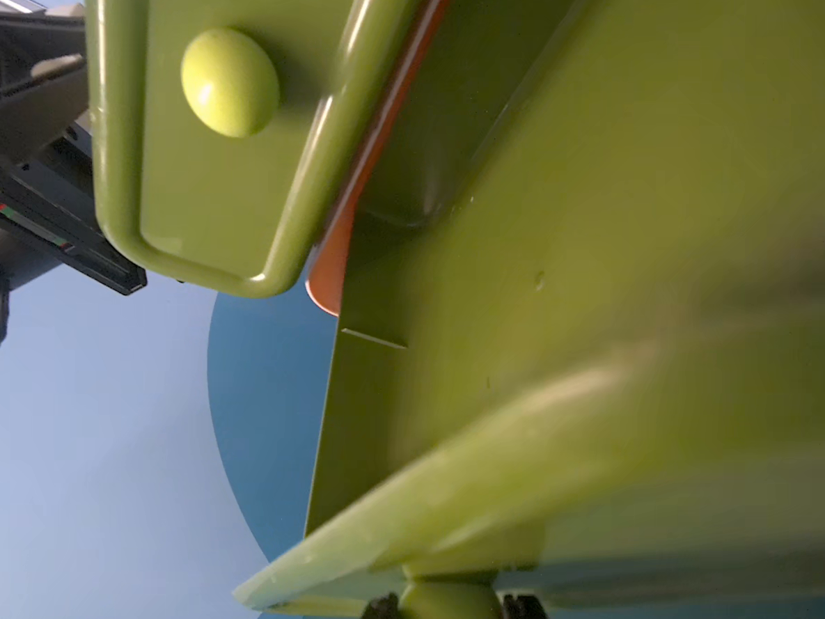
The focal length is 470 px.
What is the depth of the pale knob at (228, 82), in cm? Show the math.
Physical span ≈ 2.1 cm
Edges: (196, 116), (262, 49)
Span in the image = √((262 − 196)² + (116 − 49)²) = 94 px
Depth = focal length × physical span / span in the image = 470 × 2.1 / 94 = 10.5 cm
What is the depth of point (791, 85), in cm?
7.1
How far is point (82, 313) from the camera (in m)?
0.538
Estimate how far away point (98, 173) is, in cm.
14.7
